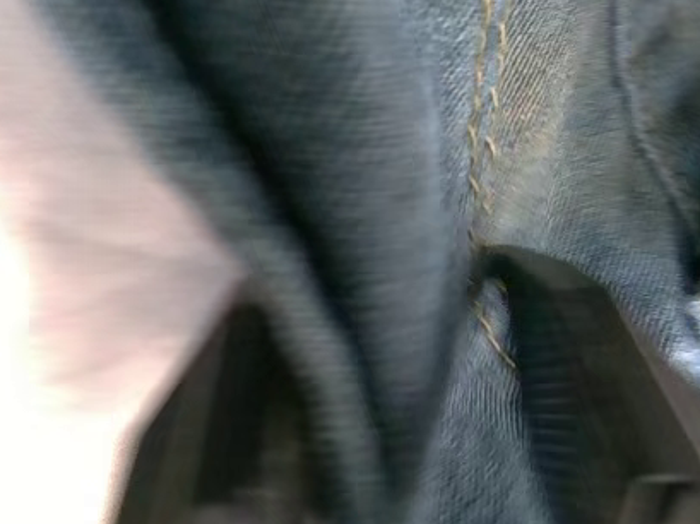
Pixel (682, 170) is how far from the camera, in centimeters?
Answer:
10.7 centimetres
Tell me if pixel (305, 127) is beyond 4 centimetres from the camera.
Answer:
yep
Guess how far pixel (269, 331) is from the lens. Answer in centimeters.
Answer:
6.7 centimetres
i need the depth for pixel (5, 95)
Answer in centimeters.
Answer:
7.5 centimetres
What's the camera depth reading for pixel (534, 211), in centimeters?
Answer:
10.4 centimetres
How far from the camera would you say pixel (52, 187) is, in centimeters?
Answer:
8.0 centimetres
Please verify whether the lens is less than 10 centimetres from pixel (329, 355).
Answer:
yep
